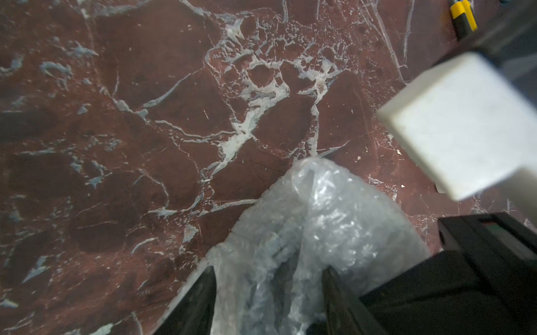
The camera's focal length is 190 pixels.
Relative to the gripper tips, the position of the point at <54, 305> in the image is lower.
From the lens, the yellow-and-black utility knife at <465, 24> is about 11.4 inches away.
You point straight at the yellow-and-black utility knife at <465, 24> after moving 12.0 inches to the right and 5.6 inches up.
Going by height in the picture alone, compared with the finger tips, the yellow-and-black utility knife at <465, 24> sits higher.
